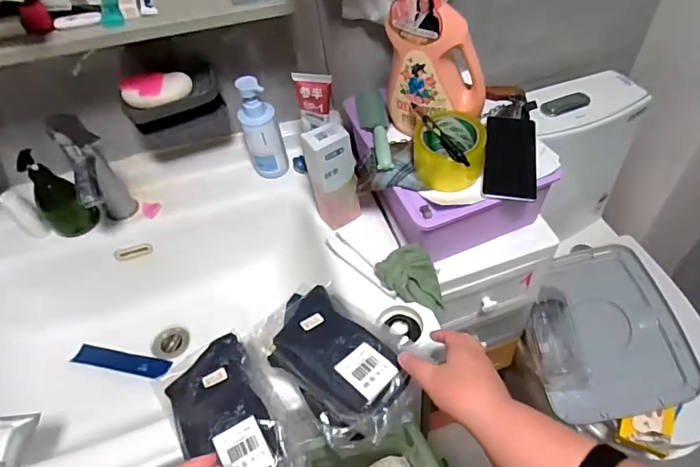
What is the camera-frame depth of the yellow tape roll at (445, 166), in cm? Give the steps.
Edges: (449, 110), (449, 192)
True span across the view ≈ 11.5 cm
Span in the image = 192 − 110 = 82 px
Focal length ≈ 470 px
Depth = focal length × true span / span in the image = 470 × 11.5 / 82 = 65.9 cm
